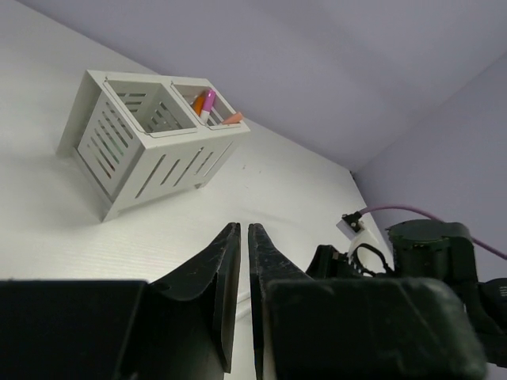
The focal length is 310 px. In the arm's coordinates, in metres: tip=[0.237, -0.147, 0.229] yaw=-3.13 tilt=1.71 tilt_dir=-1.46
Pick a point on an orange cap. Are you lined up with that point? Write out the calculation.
Orange cap: pixel (236, 118)
Going straight down, the gripper lands at: (98, 368)
Error right in the picture ≈ 0.038 m
Error up in the picture ≈ 0.289 m
Picture right, in the arm's axes = (cos(yaw), sin(yaw)) = (cos(-3.13), sin(-3.13)) = (-1.000, -0.012)
Picture up, in the arm's axes = (-sin(yaw), cos(yaw)) = (0.012, -1.000)
Move = error right * picture right + error up * picture up = 0.038 * (-1.000, -0.012) + 0.289 * (0.012, -1.000) = (-0.035, -0.289) m
New position = tip + move = (0.237, -0.147) + (-0.035, -0.289) = (0.202, -0.436) m
Length of the move = sqrt((-0.035)^2 + (-0.289)^2) = 0.291 m
Lined up (within 0.02 m)? 0.291 >= 0.02, so no
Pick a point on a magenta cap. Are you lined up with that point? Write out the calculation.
Magenta cap: pixel (210, 95)
Going straight down, the gripper lands at: (98, 368)
Error right in the picture ≈ -0.004 m
Error up in the picture ≈ 0.318 m
Picture right, in the arm's axes = (cos(yaw), sin(yaw)) = (cos(-3.13), sin(-3.13)) = (-1.000, -0.012)
Picture up, in the arm's axes = (-sin(yaw), cos(yaw)) = (0.012, -1.000)
Move = error right * picture right + error up * picture up = -0.004 * (-1.000, -0.012) + 0.318 * (0.012, -1.000) = (0.008, -0.318) m
New position = tip + move = (0.237, -0.147) + (0.008, -0.318) = (0.245, -0.465) m
Length of the move = sqrt(0.008^2 + (-0.318)^2) = 0.318 m
Lined up (within 0.02 m)? 0.318 >= 0.02, so no
